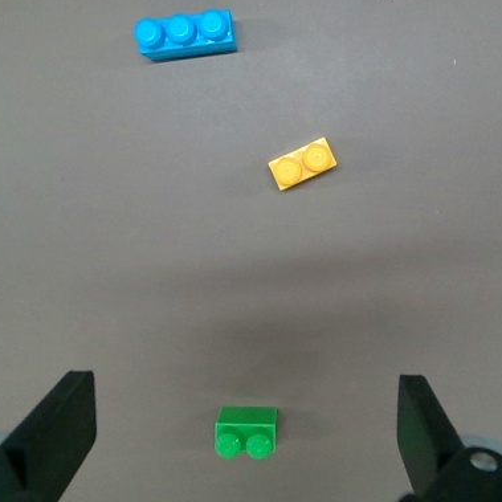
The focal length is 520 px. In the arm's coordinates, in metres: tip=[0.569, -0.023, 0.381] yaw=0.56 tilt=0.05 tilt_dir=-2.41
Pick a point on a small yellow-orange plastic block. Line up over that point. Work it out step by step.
Small yellow-orange plastic block: at (309, 160)
Spot straight below the gripper: (289, 213)
Error right in the picture ≈ 0.022 m
Error up in the picture ≈ 0.057 m
Picture right, in the arm's axes = (cos(yaw), sin(yaw)) = (cos(0.56), sin(0.56)) = (0.847, 0.531)
Picture up, in the arm's axes = (-sin(yaw), cos(yaw)) = (-0.531, 0.847)
Move = error right × picture right + error up × picture up = 0.022 × (0.847, 0.531) + 0.057 × (-0.531, 0.847) = (-0.012, 0.060) m
Target = tip + move = (0.569, -0.023) + (-0.012, 0.060) = (0.557, 0.037) m
Length of the move = √((-0.012)² + 0.060²) = 0.061 m
Already lined up (within 0.02 m)? 0.061 ≥ 0.02, so no
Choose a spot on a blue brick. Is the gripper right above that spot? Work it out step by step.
Blue brick: at (182, 35)
Spot straight below the gripper: (289, 213)
Error right in the picture ≈ -0.099 m
Error up in the picture ≈ 0.180 m
Picture right, in the arm's axes = (cos(yaw), sin(yaw)) = (cos(0.56), sin(0.56)) = (0.847, 0.531)
Picture up, in the arm's axes = (-sin(yaw), cos(yaw)) = (-0.531, 0.847)
Move = error right × picture right + error up × picture up = -0.099 × (0.847, 0.531) + 0.180 × (-0.531, 0.847) = (-0.179, 0.100) m
Target = tip + move = (0.569, -0.023) + (-0.179, 0.100) = (0.390, 0.077) m
Length of the move = √((-0.179)² + 0.100²) = 0.205 m
Lined up (within 0.02 m)? 0.205 ≥ 0.02, so no
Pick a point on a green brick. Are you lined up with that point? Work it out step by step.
Green brick: at (244, 428)
Spot straight below the gripper: (289, 213)
Error right in the picture ≈ -0.048 m
Error up in the picture ≈ -0.218 m
Picture right, in the arm's axes = (cos(yaw), sin(yaw)) = (cos(0.56), sin(0.56)) = (0.847, 0.531)
Picture up, in the arm's axes = (-sin(yaw), cos(yaw)) = (-0.531, 0.847)
Move = error right × picture right + error up × picture up = -0.048 × (0.847, 0.531) + (-0.218) × (-0.531, 0.847) = (0.075, -0.210) m
Target = tip + move = (0.569, -0.023) + (0.075, -0.210) = (0.644, -0.233) m
Length of the move = √(0.075² + (-0.210)²) = 0.223 m
Lined up (within 0.02 m)? 0.223 ≥ 0.02, so no
